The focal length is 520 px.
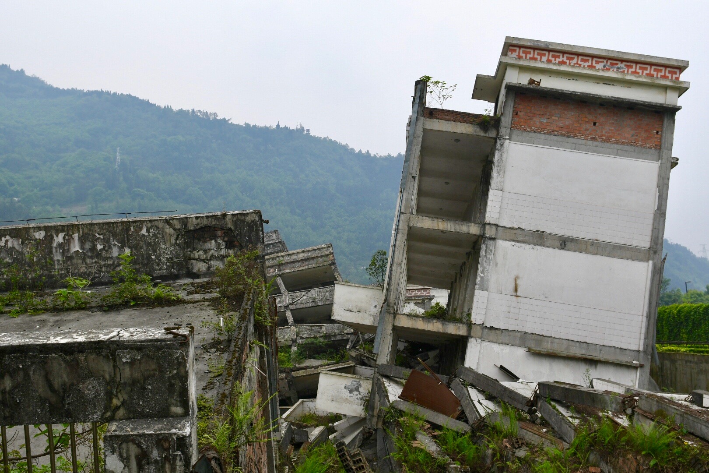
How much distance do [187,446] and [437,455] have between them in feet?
20.9

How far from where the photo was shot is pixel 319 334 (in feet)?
85.4

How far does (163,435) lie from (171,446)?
9 centimetres

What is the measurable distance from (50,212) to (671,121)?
77.7m

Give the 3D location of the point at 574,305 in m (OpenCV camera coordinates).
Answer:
(5.84, 1.81, 13.76)

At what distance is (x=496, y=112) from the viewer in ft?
50.4

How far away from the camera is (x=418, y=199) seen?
22.8 metres

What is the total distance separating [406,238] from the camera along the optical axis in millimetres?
15516

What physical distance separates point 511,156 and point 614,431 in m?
8.77

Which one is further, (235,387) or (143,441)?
(235,387)

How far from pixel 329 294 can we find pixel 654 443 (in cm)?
2236

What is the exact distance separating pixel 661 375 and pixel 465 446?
12.6 m

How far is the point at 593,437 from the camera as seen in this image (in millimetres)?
6977

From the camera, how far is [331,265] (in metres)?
29.3

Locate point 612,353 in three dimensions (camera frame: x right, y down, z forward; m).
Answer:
(6.70, 3.05, 13.52)

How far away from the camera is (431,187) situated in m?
20.9

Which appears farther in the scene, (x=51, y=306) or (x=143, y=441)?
(x=51, y=306)

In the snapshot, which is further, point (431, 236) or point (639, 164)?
point (431, 236)

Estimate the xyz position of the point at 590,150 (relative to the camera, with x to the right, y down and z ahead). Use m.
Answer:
(6.37, -2.31, 14.01)

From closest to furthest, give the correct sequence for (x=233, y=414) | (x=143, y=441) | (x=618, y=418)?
(x=143, y=441) < (x=233, y=414) < (x=618, y=418)

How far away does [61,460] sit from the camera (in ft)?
11.7

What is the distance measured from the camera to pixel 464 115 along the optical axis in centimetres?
1471

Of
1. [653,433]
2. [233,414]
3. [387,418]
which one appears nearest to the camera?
[233,414]
